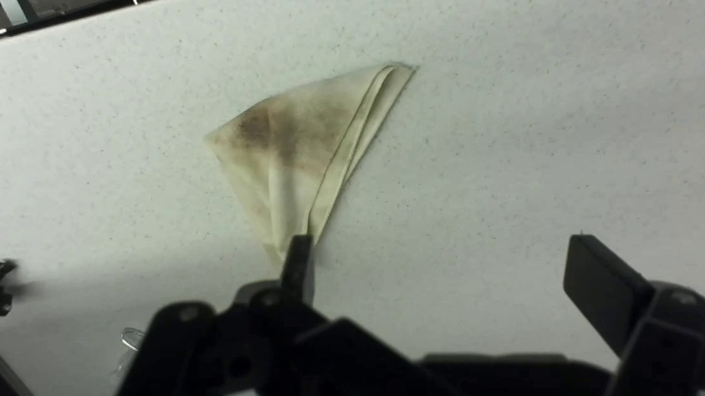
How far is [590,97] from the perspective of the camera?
0.434m

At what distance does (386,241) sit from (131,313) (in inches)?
13.09

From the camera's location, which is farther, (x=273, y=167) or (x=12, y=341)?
(x=12, y=341)

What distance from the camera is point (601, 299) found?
0.138m

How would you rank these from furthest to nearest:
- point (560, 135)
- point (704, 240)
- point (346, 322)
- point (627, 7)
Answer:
point (704, 240)
point (560, 135)
point (627, 7)
point (346, 322)

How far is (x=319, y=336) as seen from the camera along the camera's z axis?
9.4 centimetres

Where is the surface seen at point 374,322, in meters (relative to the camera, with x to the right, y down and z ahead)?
(0.026, 0.153, 0.581)

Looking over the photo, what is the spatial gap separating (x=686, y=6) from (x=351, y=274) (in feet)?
1.326

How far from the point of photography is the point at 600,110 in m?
0.441

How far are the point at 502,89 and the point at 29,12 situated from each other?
0.737 meters

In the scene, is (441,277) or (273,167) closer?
(273,167)

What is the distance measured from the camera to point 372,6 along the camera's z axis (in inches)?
15.52

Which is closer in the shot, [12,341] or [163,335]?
[163,335]

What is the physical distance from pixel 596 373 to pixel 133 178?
1.584 ft

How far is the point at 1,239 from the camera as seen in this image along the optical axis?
1.733ft

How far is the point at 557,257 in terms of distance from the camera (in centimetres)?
52.9

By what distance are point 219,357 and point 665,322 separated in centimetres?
9.9

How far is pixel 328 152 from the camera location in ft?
1.505

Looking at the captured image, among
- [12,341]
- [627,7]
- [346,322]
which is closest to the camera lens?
[346,322]

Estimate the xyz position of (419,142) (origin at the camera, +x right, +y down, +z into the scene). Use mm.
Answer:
(65, -55, 456)

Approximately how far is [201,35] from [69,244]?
0.297 meters

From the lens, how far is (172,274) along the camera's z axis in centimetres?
54.9

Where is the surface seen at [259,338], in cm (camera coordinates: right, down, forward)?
(-2.2, 3.3, 11.1)
